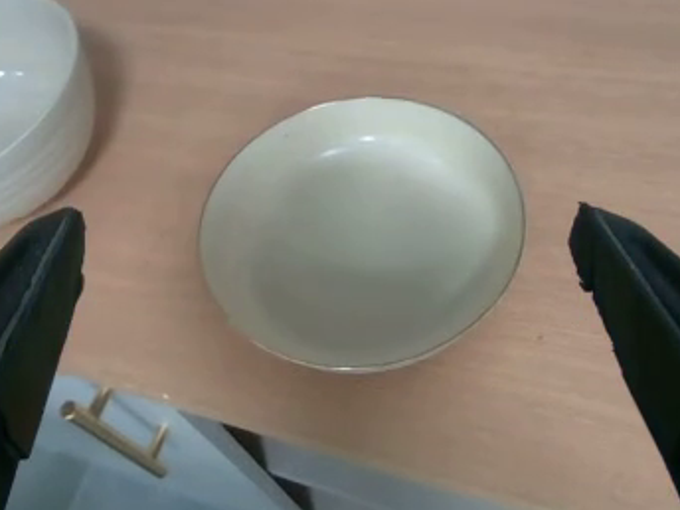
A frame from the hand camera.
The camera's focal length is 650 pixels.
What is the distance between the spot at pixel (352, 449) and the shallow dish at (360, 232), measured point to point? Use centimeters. 9.4
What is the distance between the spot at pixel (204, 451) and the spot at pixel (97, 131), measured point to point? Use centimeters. 28.0
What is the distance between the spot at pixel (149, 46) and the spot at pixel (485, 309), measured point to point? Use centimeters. 26.2
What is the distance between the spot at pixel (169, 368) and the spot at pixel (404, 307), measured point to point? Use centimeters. 9.5
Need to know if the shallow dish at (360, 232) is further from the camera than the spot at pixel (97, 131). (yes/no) No.
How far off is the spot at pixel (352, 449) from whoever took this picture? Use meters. 0.228
